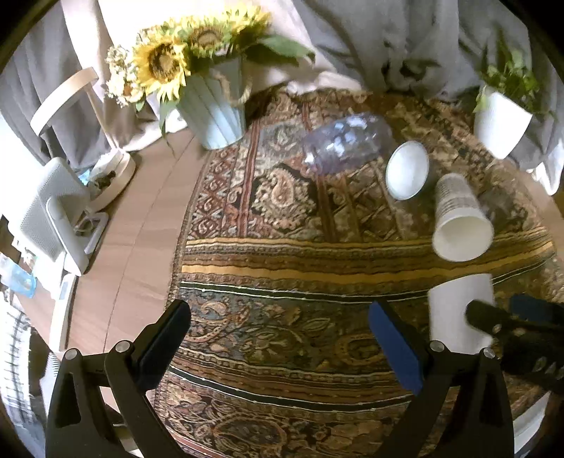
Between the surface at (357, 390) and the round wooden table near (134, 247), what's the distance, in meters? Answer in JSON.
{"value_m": 0.348}
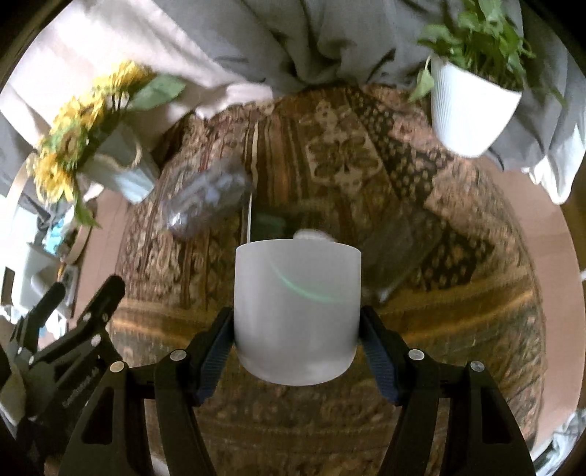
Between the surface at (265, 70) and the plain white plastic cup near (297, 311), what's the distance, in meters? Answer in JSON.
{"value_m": 0.391}
